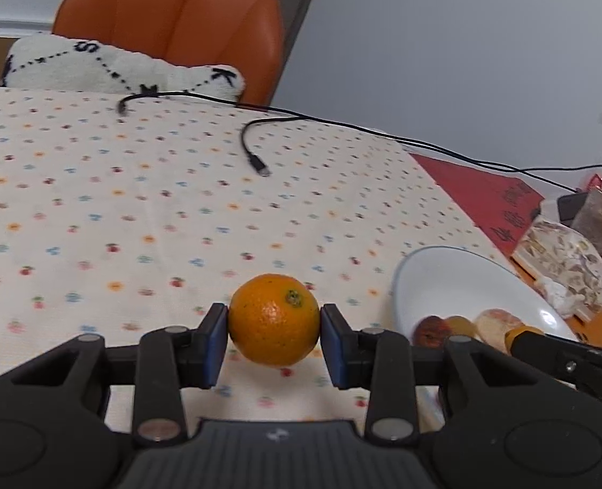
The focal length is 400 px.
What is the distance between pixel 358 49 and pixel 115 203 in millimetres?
1309

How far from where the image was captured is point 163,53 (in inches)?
28.95

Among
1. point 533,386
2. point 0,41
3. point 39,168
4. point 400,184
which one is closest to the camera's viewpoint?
point 533,386

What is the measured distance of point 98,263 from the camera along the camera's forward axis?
0.21 m

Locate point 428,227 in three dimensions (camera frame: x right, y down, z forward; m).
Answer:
(0.136, -0.017, 0.409)

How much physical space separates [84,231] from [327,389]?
6.73 inches

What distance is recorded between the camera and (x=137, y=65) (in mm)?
642

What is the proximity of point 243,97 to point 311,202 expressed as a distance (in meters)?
0.47

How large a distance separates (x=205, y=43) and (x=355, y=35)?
2.647ft

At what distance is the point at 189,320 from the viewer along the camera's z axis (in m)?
0.21

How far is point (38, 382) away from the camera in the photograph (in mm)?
73

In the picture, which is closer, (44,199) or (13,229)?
(13,229)

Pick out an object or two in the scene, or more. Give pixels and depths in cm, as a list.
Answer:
- white cushion (109, 70): 61.0 cm
- table (13, 193): 21.4 cm
- orange chair (184, 17): 70.9 cm

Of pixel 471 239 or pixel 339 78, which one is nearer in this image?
pixel 471 239

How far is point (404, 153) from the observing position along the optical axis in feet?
1.83

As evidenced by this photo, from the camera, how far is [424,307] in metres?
0.27

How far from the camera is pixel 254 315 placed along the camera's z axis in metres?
0.14

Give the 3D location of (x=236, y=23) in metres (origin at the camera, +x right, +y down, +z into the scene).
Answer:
(-0.127, -0.446, 0.709)
